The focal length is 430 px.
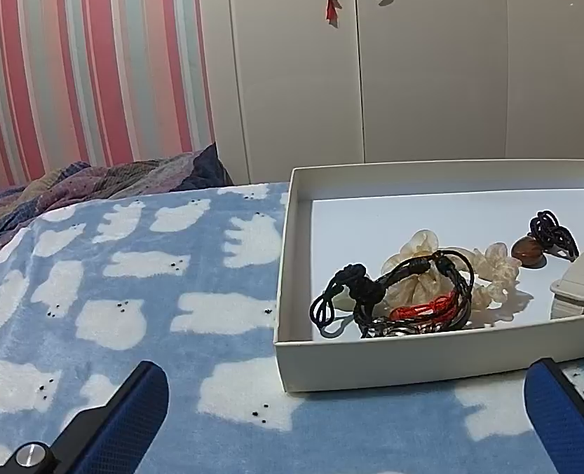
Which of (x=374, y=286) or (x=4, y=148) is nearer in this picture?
(x=374, y=286)

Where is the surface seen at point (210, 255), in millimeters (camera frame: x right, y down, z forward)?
(-64, 15, 339)

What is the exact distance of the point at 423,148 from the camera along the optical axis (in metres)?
1.105

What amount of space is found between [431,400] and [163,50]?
175.8 centimetres

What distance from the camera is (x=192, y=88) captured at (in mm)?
1659

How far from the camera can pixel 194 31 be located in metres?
1.550

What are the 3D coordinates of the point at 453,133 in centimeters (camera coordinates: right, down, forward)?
(42.7, -28.1, 107.8)

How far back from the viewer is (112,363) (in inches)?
9.27

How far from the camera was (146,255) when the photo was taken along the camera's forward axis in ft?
1.142

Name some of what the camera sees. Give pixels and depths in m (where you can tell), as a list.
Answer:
- shallow white tray [400,362]: 0.193 m
- white wardrobe [435,8]: 0.935 m
- brown bead [530,251]
- cream scrunchie [491,274]: 0.241 m

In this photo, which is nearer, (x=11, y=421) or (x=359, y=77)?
(x=11, y=421)

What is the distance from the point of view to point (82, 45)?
161.9 centimetres

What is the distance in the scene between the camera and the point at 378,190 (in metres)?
0.404

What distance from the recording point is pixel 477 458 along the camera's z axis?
0.156m

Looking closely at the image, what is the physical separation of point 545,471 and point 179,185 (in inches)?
43.58

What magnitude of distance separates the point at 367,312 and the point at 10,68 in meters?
2.204

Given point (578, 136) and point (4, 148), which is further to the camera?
point (4, 148)

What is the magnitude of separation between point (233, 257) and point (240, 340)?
98 mm
